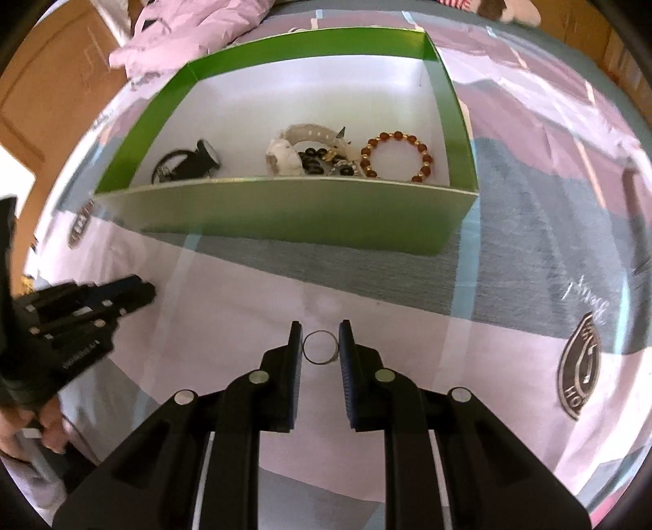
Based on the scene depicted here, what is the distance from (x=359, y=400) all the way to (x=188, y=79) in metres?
0.35

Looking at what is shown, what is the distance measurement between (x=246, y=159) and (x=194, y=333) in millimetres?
156

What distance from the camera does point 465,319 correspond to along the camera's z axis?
137 millimetres

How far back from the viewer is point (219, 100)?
255 mm

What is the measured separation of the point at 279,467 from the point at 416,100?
0.34 meters

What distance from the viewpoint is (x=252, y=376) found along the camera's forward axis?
3.01 inches

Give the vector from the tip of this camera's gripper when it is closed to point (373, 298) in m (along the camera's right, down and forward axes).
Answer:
(0.030, -0.016, 0.023)

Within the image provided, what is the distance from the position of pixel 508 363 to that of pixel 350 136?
0.700 feet

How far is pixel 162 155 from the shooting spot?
215 mm

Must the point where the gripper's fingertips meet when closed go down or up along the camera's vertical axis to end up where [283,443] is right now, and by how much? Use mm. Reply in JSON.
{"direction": "down", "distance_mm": 77}

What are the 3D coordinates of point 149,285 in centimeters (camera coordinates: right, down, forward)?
(-13.8, 1.6, 16.6)

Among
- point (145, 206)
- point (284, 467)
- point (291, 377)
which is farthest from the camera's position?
point (145, 206)

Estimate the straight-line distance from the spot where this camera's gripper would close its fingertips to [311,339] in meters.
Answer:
0.02

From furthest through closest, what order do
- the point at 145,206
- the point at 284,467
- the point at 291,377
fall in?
1. the point at 145,206
2. the point at 284,467
3. the point at 291,377

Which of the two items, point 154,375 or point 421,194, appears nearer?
point 421,194

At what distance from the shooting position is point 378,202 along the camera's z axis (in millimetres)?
107

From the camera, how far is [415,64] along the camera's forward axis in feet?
0.60

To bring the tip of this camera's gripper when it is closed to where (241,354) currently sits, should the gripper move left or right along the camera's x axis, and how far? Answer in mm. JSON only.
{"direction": "left", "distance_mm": 55}

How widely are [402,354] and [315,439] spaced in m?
0.08

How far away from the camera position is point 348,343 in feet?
0.32

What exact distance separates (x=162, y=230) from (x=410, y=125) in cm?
24.3

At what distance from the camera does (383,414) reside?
6.5 cm

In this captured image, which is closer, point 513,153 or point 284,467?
point 284,467

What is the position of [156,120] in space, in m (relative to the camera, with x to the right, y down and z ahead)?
(-0.178, -0.156, 0.193)

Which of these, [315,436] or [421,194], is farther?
[315,436]

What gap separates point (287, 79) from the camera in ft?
0.74

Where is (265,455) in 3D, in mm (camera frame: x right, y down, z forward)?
(-38, 125, 128)
